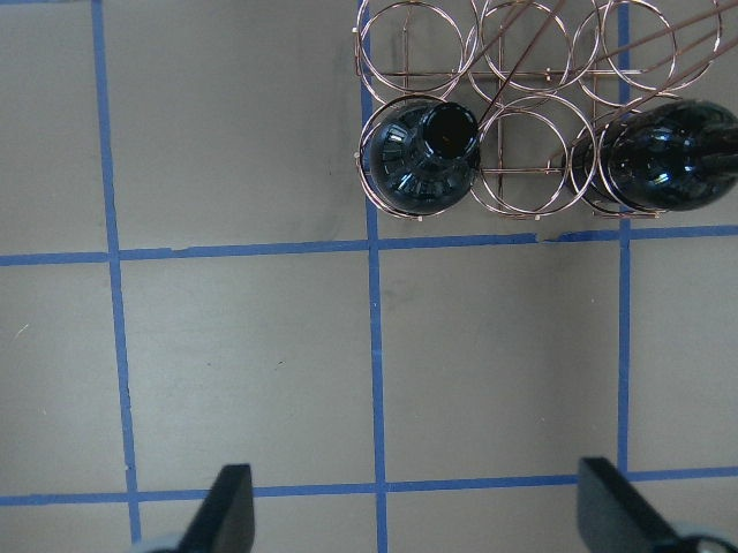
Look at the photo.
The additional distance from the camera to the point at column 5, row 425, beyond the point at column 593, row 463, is 0.38 metres.
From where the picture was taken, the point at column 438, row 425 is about 0.52 metres away.
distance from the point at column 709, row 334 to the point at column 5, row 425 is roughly 0.69 metres
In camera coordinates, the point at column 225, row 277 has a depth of 0.50 metres.
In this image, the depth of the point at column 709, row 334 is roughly 0.51 metres.
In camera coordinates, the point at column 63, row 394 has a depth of 0.51 metres.
